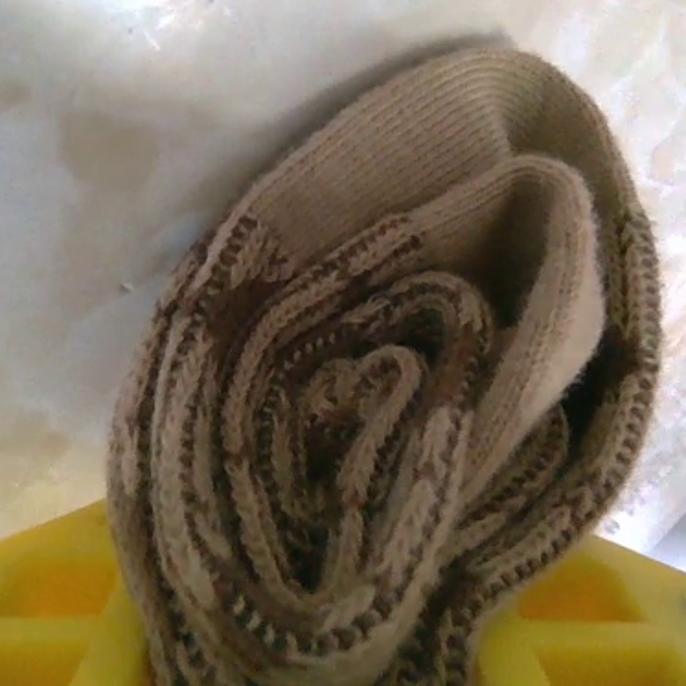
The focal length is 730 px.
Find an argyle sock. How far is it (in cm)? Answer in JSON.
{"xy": [390, 418], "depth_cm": 6.7}
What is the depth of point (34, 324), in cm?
7.1
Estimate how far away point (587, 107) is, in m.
0.079
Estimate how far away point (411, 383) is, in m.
0.068
